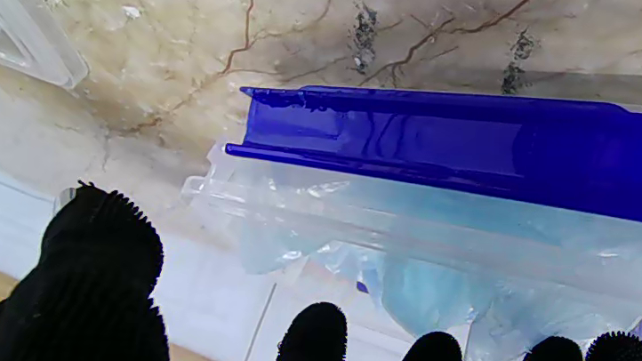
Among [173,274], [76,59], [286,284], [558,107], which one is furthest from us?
[173,274]

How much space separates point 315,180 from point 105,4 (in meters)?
0.139

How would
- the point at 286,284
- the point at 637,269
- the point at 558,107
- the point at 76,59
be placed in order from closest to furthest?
the point at 637,269
the point at 558,107
the point at 76,59
the point at 286,284

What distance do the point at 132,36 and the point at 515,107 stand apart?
190 millimetres

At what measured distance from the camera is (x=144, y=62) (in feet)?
0.887

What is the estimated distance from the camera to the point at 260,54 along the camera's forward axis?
0.215m

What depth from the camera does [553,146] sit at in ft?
0.427

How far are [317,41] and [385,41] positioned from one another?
0.029 m

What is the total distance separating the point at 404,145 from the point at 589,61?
0.193 ft

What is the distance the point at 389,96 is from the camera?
0.162 metres

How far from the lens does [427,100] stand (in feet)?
0.509

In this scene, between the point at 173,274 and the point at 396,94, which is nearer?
the point at 396,94

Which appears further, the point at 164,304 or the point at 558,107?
the point at 164,304

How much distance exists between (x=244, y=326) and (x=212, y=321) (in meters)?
0.046

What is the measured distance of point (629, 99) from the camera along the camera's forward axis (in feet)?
0.473

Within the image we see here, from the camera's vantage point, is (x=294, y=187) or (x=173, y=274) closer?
(x=294, y=187)

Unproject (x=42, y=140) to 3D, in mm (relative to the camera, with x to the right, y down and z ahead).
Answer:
(-280, -38, 526)

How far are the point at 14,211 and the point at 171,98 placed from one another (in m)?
0.629

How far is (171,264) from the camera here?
25.64 inches

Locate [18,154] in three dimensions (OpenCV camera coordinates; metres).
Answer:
(-0.364, -0.029, 0.629)

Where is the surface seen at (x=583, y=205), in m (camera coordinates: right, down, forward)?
(0.068, 0.006, 0.119)

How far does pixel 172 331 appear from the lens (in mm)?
607

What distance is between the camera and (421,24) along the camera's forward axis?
0.160 m
